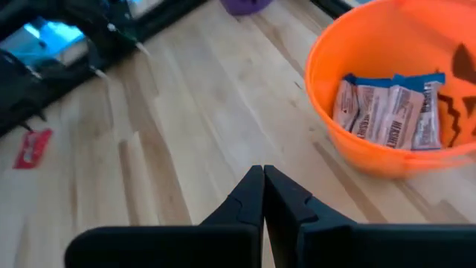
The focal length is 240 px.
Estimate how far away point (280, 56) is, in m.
0.375
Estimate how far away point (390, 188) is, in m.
0.244
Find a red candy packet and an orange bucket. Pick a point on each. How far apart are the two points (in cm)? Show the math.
Red candy packet: pixel (35, 138), depth ~ 49.8 cm
Orange bucket: pixel (409, 37), depth ~ 22.5 cm
Offset in the image plane ~ 59.9 cm
Depth offset = 49.8 - 22.5 = 27.3 cm
Straight-line distance = sqrt(offset in the image plane**2 + depth offset**2) = sqrt(59.9**2 + 27.3**2) = 65.8 cm
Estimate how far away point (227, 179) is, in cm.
31.2
